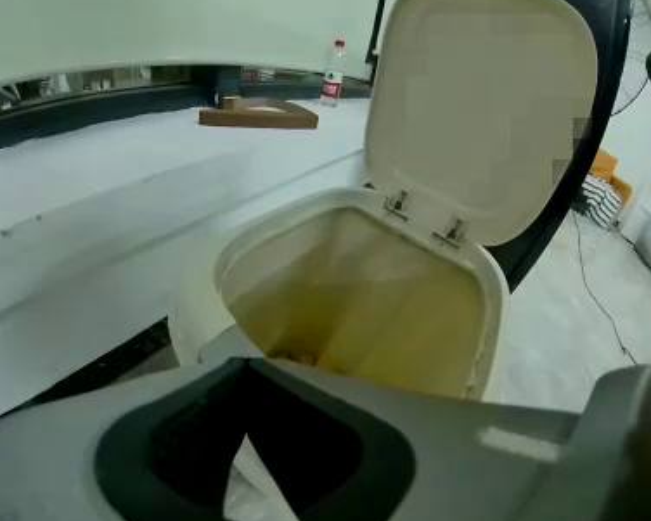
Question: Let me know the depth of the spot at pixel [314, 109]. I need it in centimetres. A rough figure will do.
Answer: 73

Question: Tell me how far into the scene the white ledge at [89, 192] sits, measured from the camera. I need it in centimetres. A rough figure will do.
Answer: 19

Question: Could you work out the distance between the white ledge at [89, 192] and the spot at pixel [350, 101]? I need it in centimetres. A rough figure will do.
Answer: 115

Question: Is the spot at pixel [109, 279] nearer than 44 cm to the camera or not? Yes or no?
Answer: Yes

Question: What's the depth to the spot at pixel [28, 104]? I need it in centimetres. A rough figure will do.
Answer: 21

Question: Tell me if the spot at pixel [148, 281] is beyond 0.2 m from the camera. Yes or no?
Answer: Yes

